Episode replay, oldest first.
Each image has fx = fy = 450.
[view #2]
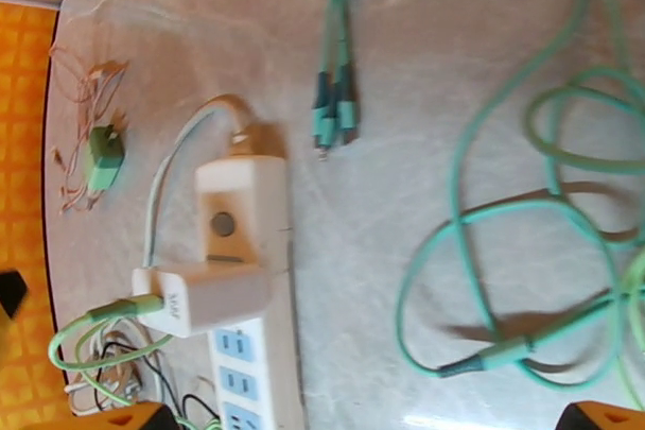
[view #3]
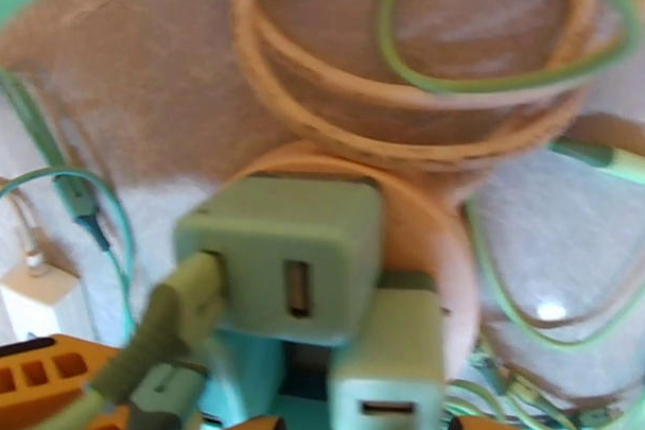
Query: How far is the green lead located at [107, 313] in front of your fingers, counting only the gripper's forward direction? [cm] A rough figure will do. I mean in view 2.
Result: Roughly 6 cm.
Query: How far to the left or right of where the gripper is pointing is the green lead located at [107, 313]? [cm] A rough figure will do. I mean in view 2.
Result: Maybe 11 cm left.
